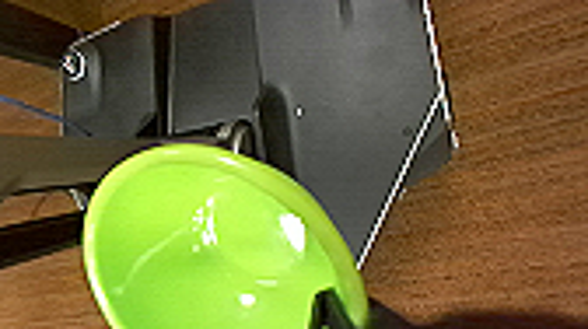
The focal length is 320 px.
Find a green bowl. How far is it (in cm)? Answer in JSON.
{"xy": [211, 236], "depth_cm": 16.9}
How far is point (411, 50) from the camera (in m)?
0.391
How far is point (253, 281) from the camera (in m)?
0.174
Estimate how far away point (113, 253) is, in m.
0.148
